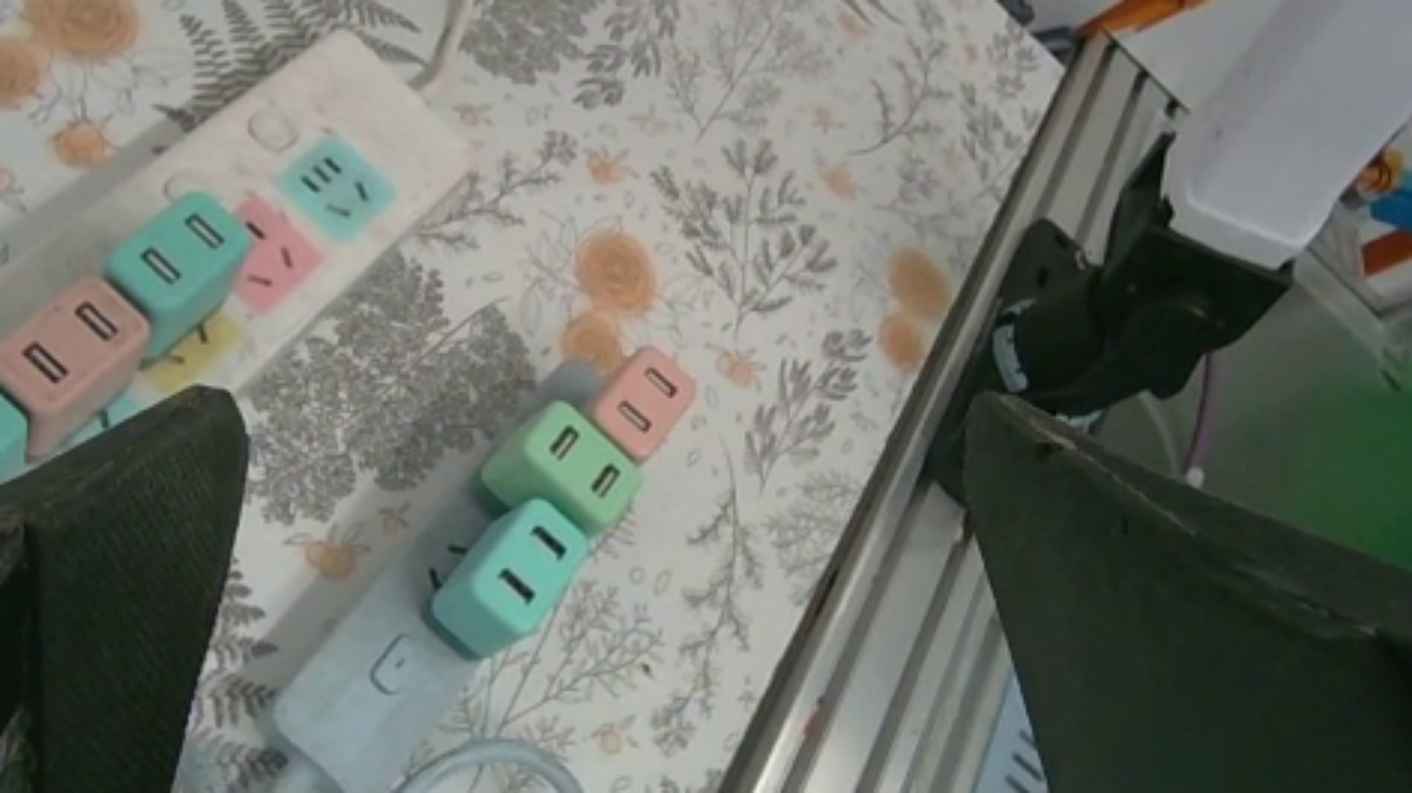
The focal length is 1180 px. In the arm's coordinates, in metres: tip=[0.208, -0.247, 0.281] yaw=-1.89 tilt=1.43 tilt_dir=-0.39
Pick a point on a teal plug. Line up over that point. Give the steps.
Teal plug: at (507, 579)
Going straight down, the gripper lands at: (218, 734)
Gap right in the image ≈ 0.068 m
Gap up in the image ≈ 0.040 m
Image right, in the arm's axes = (cos(yaw), sin(yaw)) = (cos(-1.89), sin(-1.89)) = (-0.314, -0.949)
Image up, in the arm's axes = (-sin(yaw), cos(yaw)) = (0.949, -0.314)
Move = gap right × image right + gap up × image up = 0.068 × (-0.314, -0.949) + 0.040 × (0.949, -0.314) = (0.017, -0.077) m
New position = tip + move = (0.208, -0.247) + (0.017, -0.077) = (0.225, -0.324) m
Distance to move = √(0.017² + (-0.077)²) = 0.079 m
Lined up before the move (within 0.02 m)? 0.079 ≥ 0.02, so no
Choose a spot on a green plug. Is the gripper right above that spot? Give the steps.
Green plug: at (563, 465)
Going straight down, the gripper lands at: (218, 734)
Gap right in the image ≈ 0.081 m
Gap up in the image ≈ 0.076 m
Image right, in the arm's axes = (cos(yaw), sin(yaw)) = (cos(-1.89), sin(-1.89)) = (-0.314, -0.949)
Image up, in the arm's axes = (-sin(yaw), cos(yaw)) = (0.949, -0.314)
Move = gap right × image right + gap up × image up = 0.081 × (-0.314, -0.949) + 0.076 × (0.949, -0.314) = (0.047, -0.101) m
New position = tip + move = (0.208, -0.247) + (0.047, -0.101) = (0.255, -0.348) m
Distance to move = √(0.047² + (-0.101)²) = 0.111 m
Lined up (within 0.02 m)? 0.111 ≥ 0.02, so no
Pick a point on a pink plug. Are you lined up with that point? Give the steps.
Pink plug: at (644, 402)
Going straight down, the gripper lands at: (218, 734)
Gap right in the image ≈ 0.111 m
Gap up in the image ≈ 0.104 m
Image right, in the arm's axes = (cos(yaw), sin(yaw)) = (cos(-1.89), sin(-1.89)) = (-0.314, -0.949)
Image up, in the arm's axes = (-sin(yaw), cos(yaw)) = (0.949, -0.314)
Move = gap right × image right + gap up × image up = 0.111 × (-0.314, -0.949) + 0.104 × (0.949, -0.314) = (0.064, -0.138) m
New position = tip + move = (0.208, -0.247) + (0.064, -0.138) = (0.272, -0.385) m
Distance to move = √(0.064² + (-0.138)²) = 0.152 m
Lined up (within 0.02 m)? 0.152 ≥ 0.02, so no
